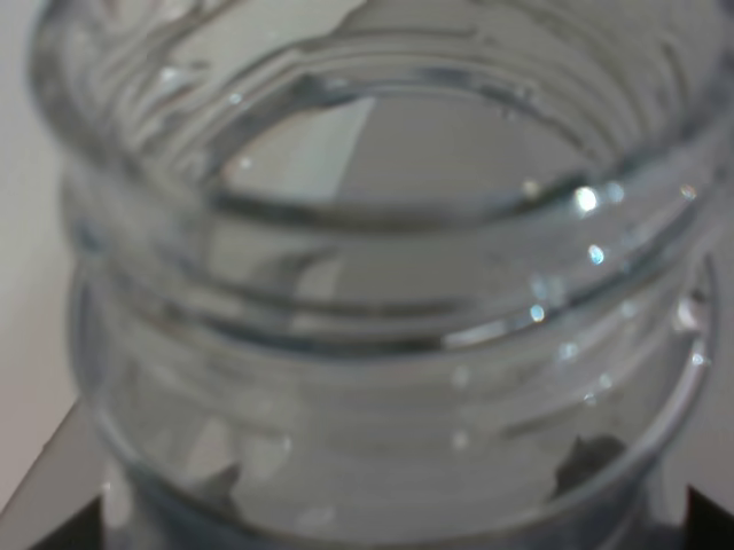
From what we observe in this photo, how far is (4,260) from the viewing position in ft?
0.894

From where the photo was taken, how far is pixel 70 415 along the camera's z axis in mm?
348

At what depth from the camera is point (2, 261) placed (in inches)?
10.71

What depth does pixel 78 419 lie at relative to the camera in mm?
346

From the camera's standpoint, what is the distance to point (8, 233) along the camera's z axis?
0.269m
